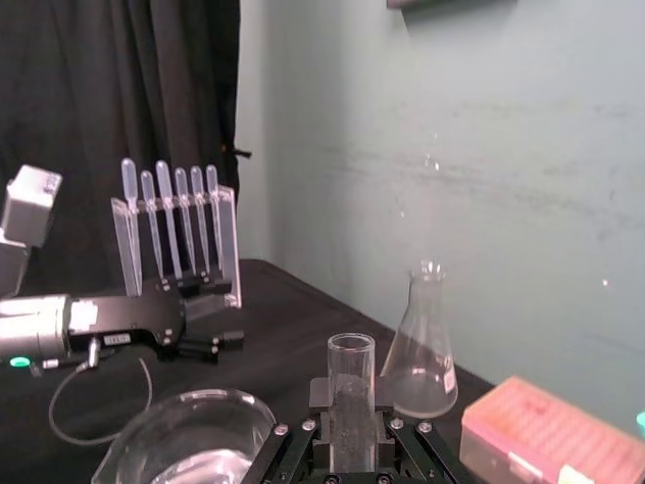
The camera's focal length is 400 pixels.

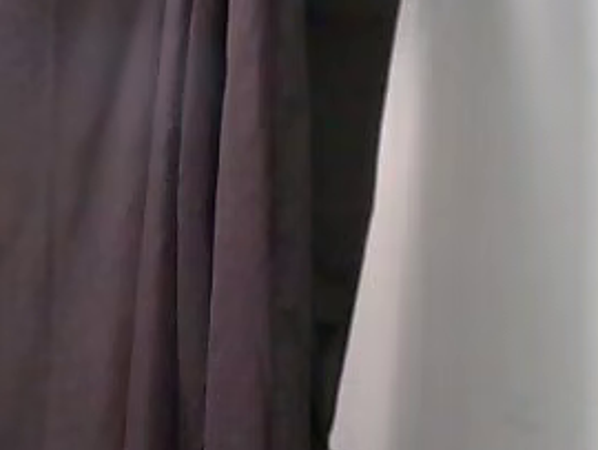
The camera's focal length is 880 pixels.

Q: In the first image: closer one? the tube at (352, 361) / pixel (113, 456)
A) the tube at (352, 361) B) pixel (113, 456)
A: A
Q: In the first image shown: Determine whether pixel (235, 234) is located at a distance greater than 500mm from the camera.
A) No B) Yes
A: B
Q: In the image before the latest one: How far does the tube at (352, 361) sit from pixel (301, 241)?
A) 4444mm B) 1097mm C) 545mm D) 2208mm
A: B
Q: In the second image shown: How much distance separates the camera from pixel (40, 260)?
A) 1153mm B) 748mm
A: A
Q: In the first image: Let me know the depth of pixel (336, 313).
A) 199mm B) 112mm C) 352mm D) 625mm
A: D
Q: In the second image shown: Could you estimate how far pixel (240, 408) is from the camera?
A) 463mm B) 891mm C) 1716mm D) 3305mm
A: B
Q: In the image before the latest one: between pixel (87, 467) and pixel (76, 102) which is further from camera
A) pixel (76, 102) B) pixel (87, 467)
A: A
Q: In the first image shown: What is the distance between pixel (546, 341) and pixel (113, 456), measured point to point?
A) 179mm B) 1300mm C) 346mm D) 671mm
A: D
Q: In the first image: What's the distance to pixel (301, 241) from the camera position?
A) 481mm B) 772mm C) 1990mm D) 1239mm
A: D
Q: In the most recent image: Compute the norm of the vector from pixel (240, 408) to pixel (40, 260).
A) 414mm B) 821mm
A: A
